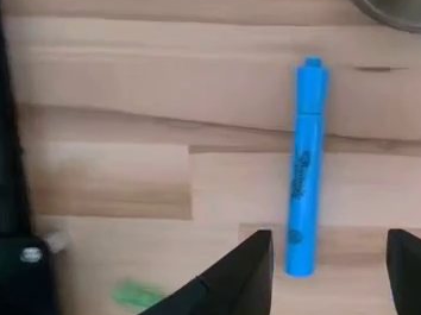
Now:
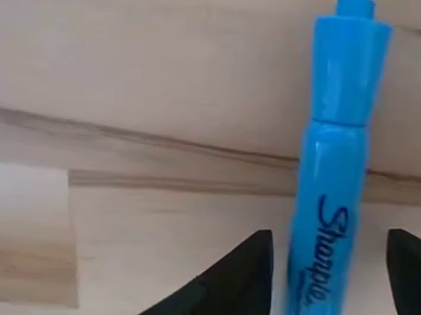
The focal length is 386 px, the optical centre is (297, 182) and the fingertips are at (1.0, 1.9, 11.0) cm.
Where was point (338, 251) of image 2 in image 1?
[309, 170]
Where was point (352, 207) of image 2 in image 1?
[317, 152]
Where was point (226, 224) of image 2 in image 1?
[267, 167]
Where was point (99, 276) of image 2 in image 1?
[204, 200]
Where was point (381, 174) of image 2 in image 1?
[344, 137]
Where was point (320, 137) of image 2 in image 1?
[302, 121]
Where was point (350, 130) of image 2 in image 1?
[314, 116]
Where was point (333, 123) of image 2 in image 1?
[307, 113]
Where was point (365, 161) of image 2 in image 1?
[323, 130]
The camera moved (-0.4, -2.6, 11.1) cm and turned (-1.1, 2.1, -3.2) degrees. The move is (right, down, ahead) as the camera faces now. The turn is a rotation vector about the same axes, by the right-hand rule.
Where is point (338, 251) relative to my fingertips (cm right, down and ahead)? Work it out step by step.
Match in image 1: (309, 170)
Lens distortion: small
Corrected for the turn = (309, 170) rotated by (1.1, -2.1, 3.2) degrees = (296, 163)
Shift in y = 163 - 251 = -88 px
Pixels from centre = 163 - 182 = -19 px
Depth = (focal length * move down - pixels from centre * move ahead) / shift = (386 * (-2.6) - (-19) * 11.1) / (-88) = (-1003.6 - (-210.9)) / (-88) = -792.7 / (-88) = 9.0 cm
Right of the camera = (x - centre x) * depth / focal length = (338 - 297) * 9.0 / 386 = 1.0 cm
Down from the camera = (y - centre y) * depth / focal length = (251 - 182) * 9.0 / 386 = 1.6 cm
From the fingertips = (right, down, depth) - fingertips = (1.0, 1.6, 9.0) - (1.0, 1.9, 11.0) = (0.0, -0.3, -2.0) cm
Between the fingers? yes
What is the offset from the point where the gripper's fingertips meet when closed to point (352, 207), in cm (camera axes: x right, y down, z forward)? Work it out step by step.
Match in image 1: (317, 152)
Lens distortion: small
Corrected for the turn = (317, 152) rotated by (1.1, -2.1, 3.2) degrees = (305, 145)
Shift in y = 145 - 207 = -62 px
Pixels from centre = 145 - 182 = -37 px
Depth = (focal length * move down - pixels from centre * move ahead) / shift = (386 * (-2.6) - (-37) * 11.1) / (-62) = (-1003.6 - (-410.7)) / (-62) = -592.9 / (-62) = 9.6 cm
Right of the camera = (x - centre x) * depth / focal length = (352 - 297) * 9.6 / 386 = 1.4 cm
Down from the camera = (y - centre y) * depth / focal length = (207 - 182) * 9.6 / 386 = 0.6 cm
From the fingertips = (right, down, depth) - fingertips = (1.4, 0.6, 9.6) - (1.0, 1.9, 11.0) = (0.4, -1.3, -1.4) cm
Between the fingers? maybe
